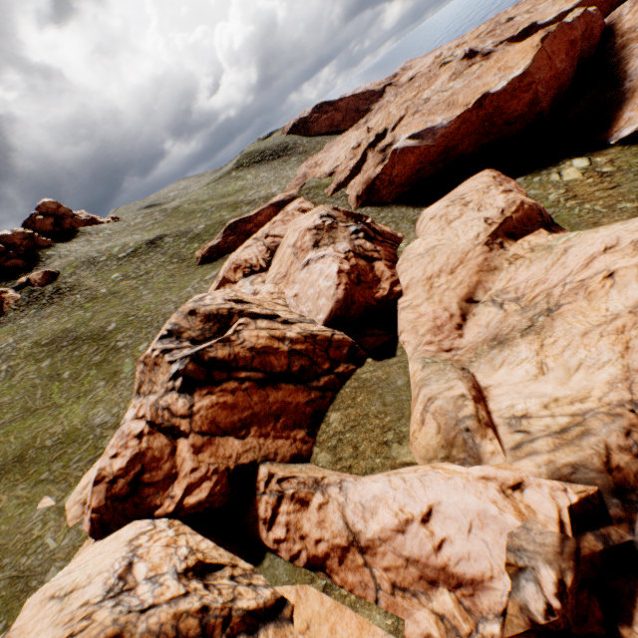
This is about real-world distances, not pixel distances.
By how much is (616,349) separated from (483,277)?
9.41 meters

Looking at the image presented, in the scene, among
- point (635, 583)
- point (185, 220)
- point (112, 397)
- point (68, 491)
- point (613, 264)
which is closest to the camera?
point (635, 583)

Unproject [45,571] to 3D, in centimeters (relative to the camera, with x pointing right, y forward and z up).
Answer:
(-1429, 1666, -1319)

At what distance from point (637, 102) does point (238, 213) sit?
49106mm

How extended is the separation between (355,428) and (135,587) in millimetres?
11338

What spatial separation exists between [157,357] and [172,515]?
881 centimetres

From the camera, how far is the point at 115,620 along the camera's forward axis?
32.8ft

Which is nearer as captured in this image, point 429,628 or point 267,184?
point 429,628

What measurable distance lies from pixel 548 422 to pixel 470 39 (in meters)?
85.0

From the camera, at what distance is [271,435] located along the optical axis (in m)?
17.5

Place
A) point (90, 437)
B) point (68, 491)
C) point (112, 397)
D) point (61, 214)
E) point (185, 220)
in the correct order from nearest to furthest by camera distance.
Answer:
point (68, 491)
point (90, 437)
point (112, 397)
point (185, 220)
point (61, 214)

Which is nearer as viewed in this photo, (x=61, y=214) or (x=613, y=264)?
(x=613, y=264)

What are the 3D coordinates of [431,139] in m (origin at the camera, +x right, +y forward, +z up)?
(12.91, 36.72, 20.71)

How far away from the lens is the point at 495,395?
15.8 m

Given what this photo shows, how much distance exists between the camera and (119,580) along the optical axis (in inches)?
443

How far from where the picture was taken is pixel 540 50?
114ft

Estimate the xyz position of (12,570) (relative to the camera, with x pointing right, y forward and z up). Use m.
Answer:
(-16.32, 16.98, -13.40)

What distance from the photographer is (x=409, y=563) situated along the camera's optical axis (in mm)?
12188

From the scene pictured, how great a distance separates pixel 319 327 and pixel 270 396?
655 centimetres

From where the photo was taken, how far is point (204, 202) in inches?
2431

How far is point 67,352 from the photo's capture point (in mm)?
33625

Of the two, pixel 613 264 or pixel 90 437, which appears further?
pixel 90 437

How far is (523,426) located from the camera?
13.7 m
